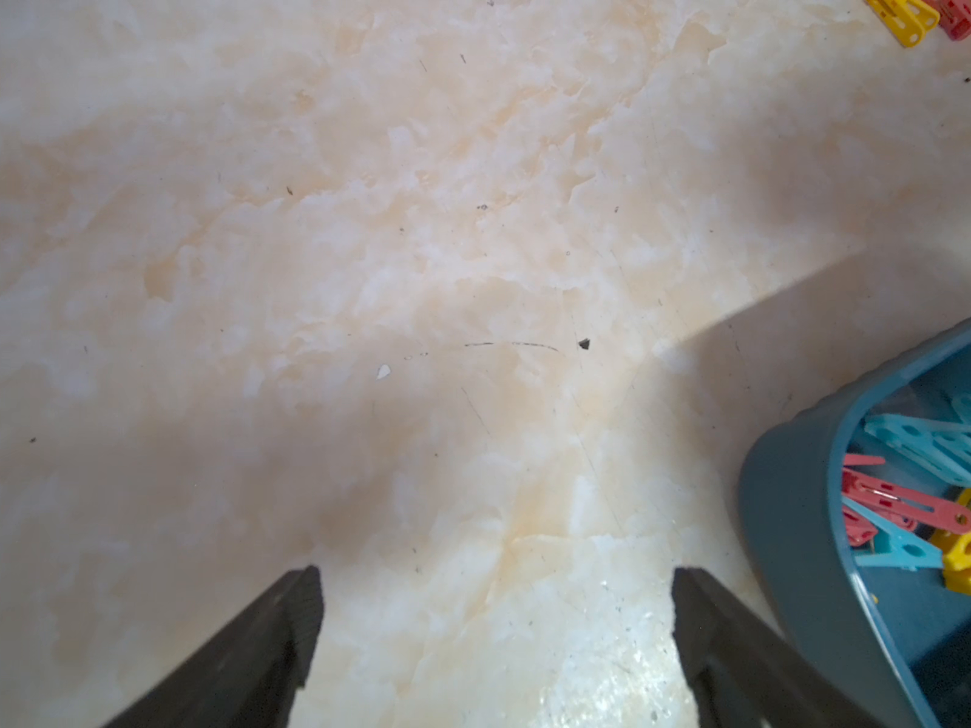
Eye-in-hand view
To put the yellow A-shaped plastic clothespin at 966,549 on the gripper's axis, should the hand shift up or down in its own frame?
down
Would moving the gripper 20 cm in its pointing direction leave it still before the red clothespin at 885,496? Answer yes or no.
no
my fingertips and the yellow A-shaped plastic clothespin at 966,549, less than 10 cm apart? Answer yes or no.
no
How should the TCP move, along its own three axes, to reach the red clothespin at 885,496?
19.2 cm to the right, then 5.6 cm down, then 8.4 cm forward
